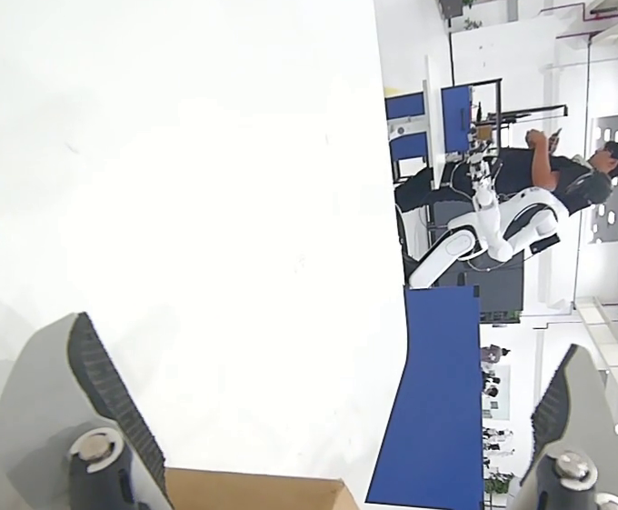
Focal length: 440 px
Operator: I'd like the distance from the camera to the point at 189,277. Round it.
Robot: The camera is 0.20 m from the point at 189,277.
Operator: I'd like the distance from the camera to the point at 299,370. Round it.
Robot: The camera is 0.30 m from the point at 299,370.
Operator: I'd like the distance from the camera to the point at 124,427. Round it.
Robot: The camera is 0.09 m from the point at 124,427.
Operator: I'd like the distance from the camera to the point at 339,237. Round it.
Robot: The camera is 0.42 m from the point at 339,237.
